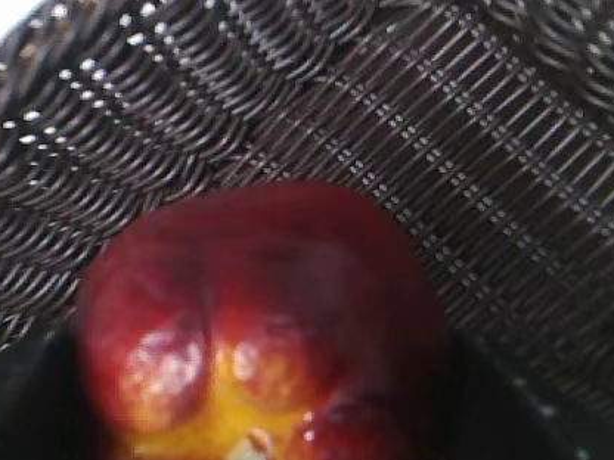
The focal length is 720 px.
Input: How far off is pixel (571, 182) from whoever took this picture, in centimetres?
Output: Roughly 23.8 cm
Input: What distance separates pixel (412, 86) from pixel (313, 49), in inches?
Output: Roughly 1.4 in
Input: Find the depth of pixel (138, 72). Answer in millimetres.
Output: Roughly 189 mm
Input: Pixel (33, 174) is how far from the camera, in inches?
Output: Roughly 7.7 in
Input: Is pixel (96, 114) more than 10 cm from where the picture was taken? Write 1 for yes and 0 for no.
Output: 1
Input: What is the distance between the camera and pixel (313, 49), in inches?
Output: Roughly 9.5 in
